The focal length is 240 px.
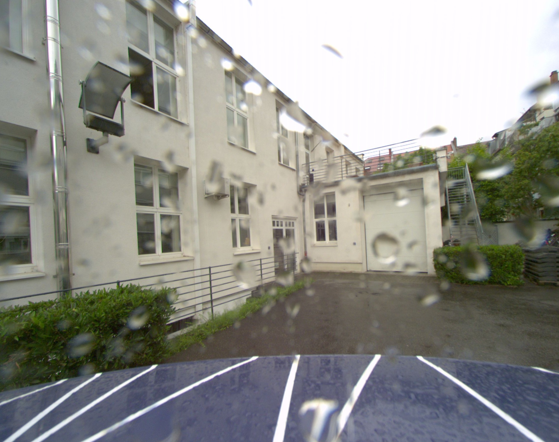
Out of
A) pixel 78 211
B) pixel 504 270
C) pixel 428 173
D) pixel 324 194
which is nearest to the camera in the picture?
pixel 78 211

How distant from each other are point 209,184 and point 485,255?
7.65 metres

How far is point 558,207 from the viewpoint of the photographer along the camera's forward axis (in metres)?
11.3

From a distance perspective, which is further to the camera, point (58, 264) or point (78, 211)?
point (78, 211)

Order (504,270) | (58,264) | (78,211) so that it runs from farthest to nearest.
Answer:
1. (504,270)
2. (78,211)
3. (58,264)

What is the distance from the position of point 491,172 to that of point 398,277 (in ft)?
44.2

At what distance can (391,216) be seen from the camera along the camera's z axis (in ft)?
31.9

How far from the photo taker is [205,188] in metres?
6.82

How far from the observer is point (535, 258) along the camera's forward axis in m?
5.96

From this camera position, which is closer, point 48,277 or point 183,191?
point 48,277

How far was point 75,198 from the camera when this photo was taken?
15.5ft

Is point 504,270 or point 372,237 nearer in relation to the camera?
point 504,270

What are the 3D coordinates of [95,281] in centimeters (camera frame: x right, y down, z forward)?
(-350, 118, 481)

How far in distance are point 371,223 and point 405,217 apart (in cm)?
135

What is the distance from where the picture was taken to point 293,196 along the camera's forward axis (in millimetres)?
10918

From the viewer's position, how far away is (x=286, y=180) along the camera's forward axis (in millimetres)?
10563

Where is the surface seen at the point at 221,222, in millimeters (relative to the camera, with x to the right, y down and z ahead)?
(-1731, 76, 7422)

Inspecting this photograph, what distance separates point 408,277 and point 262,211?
20.4 feet

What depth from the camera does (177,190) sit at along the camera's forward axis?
22.4ft

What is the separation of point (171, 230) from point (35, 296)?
3.05 metres

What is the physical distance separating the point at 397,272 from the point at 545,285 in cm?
448

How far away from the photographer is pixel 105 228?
505 centimetres

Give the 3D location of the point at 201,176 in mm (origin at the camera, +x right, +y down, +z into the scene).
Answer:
(-2143, -1215, 6966)
